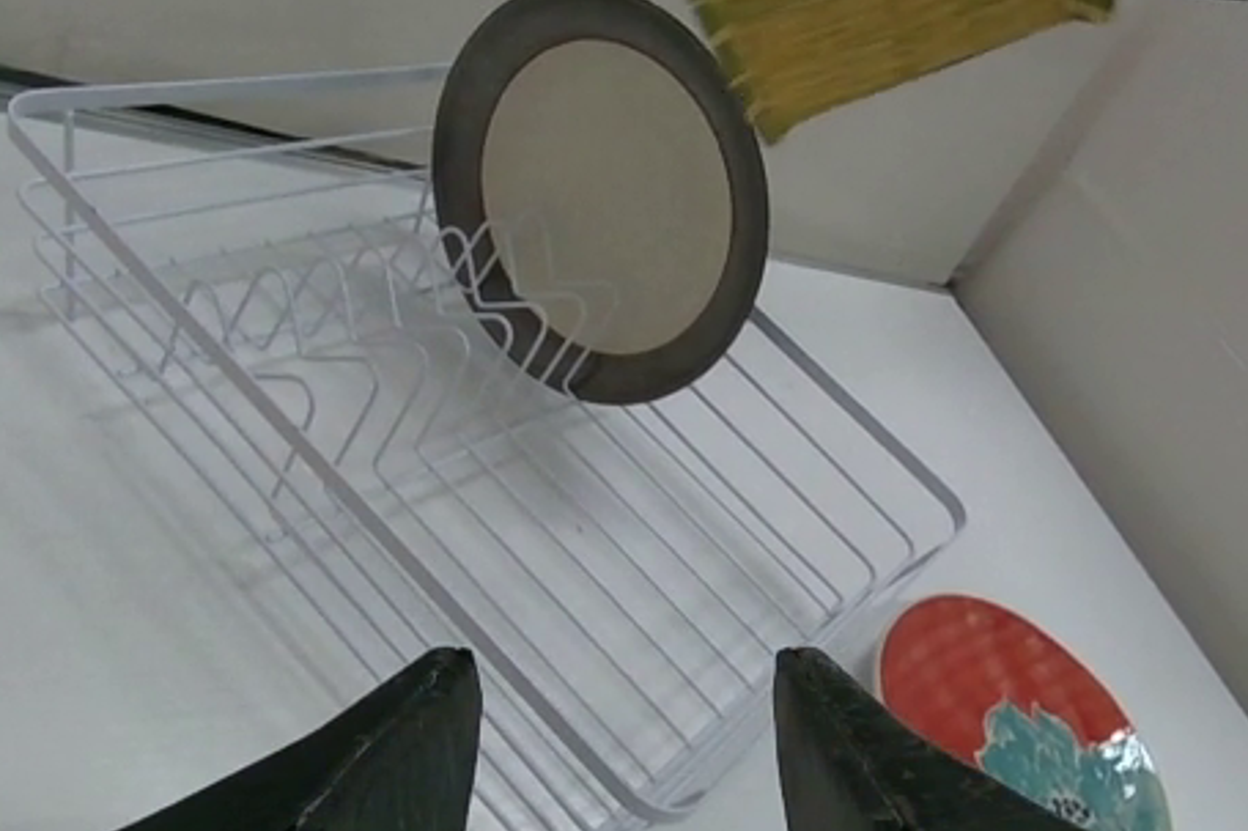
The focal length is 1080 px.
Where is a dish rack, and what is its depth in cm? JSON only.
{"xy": [621, 560], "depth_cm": 59.3}
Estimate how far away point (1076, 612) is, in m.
0.791
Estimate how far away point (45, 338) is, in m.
0.500
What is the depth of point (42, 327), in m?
0.503
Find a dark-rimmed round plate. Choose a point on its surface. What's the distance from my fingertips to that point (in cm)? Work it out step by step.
Where the fingertips would meet: at (621, 664), depth ≈ 14.9 cm
Dark-rimmed round plate: at (596, 168), depth ≈ 56.5 cm
Forward = object depth − fingertip depth = 56.5 − 14.9 = 41.6 cm
Right of the fingertips ≈ -3.0 cm
Down from the fingertips ≈ -21.6 cm
Straight-line distance = √(forward² + right² + down²) = √(41.6² + (-3.0)² + (-21.6)²) = 47.0 cm
